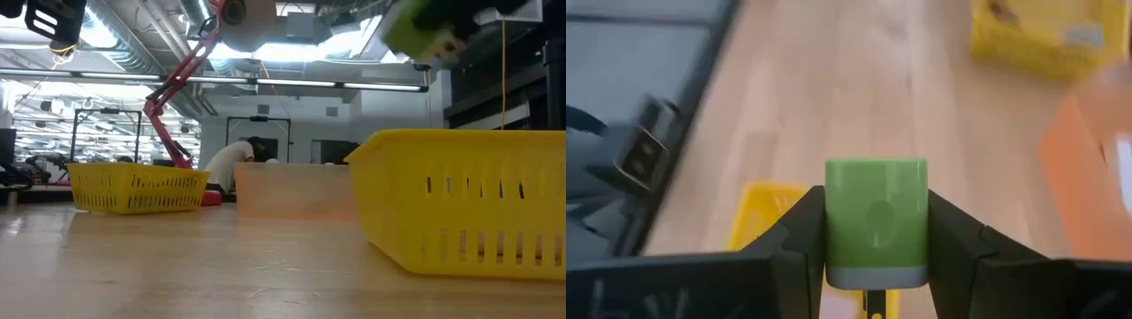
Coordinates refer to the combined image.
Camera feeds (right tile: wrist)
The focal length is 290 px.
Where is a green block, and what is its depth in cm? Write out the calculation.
Pixel: (875, 221)
Edges: (876, 158), (876, 289)
Size in pixels = 289 - 158 = 131 px
Real size ~ 3.5 cm
Distance from the camera = focal length * real size / size in pixels = 290 * 3.5 / 131 = 7.7 cm
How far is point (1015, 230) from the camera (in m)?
0.250
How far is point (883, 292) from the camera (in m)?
0.079
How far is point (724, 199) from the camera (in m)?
0.261
